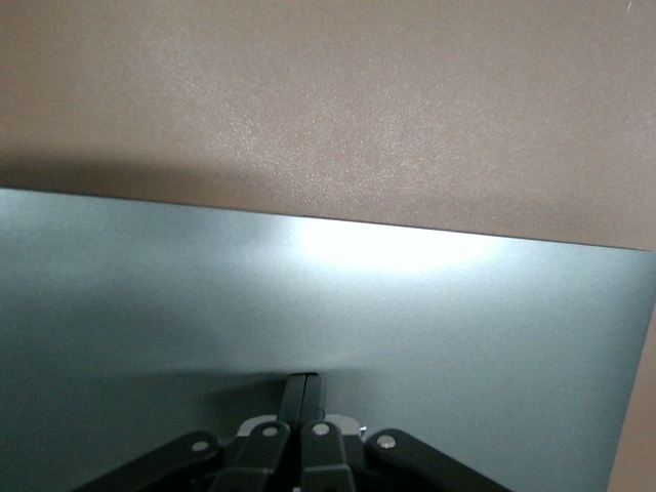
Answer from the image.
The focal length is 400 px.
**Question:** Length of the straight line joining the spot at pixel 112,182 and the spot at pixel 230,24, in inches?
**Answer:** 2.7 inches

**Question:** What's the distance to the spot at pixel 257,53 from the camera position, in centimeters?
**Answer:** 14.2 centimeters

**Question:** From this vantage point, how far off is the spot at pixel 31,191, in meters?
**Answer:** 0.129 meters

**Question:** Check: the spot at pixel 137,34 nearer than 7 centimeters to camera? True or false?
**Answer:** false

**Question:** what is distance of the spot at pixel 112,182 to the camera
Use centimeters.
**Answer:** 13.9 centimeters

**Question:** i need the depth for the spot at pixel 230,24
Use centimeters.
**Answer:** 13.8 centimeters

